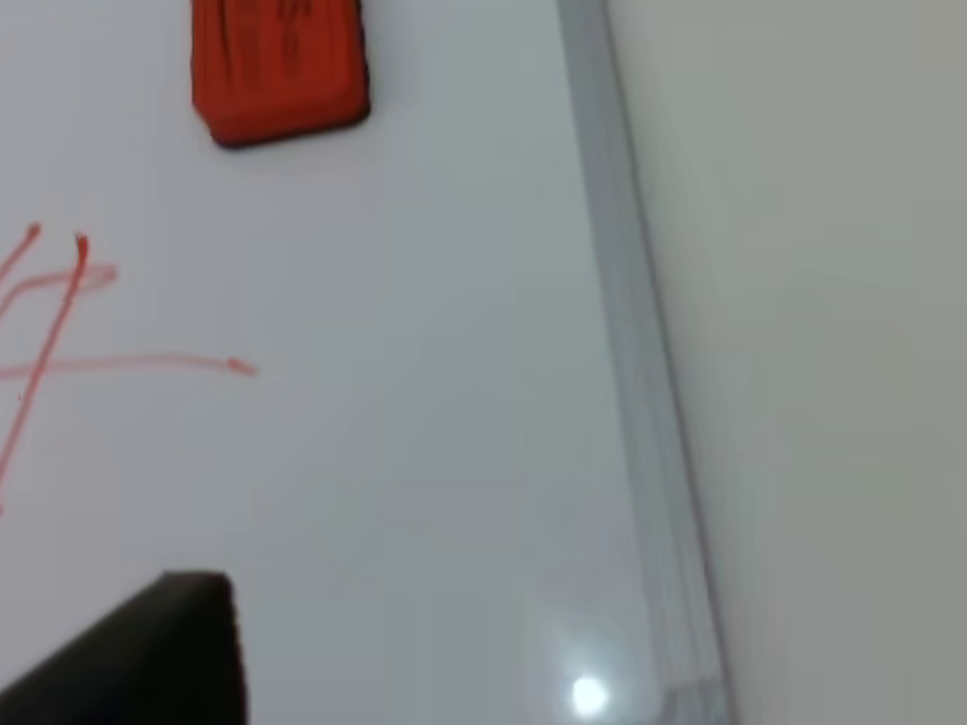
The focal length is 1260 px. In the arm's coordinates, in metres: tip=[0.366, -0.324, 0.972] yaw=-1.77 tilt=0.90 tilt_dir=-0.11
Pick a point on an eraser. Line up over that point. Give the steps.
Eraser: at (279, 13)
Going straight down, the gripper lands: below the image
Error right in the image: about -0.147 m
Error up in the image: about 0.273 m
Image right, in the arm's axes = (cos(yaw), sin(yaw)) = (cos(-1.77), sin(-1.77)) = (-0.198, -0.980)
Image up, in the arm's axes = (-sin(yaw), cos(yaw)) = (0.980, -0.198)
Move = error right * image right + error up * image up = -0.147 * (-0.198, -0.980) + 0.273 * (0.980, -0.198) = (0.297, 0.090) m
Target = tip + move = (0.366, -0.324) + (0.297, 0.090) = (0.663, -0.234) m
Length of the move = sqrt(0.297^2 + 0.090^2) = 0.310 m
Lined up already (within 0.02 m)? 0.310 >= 0.02, so no
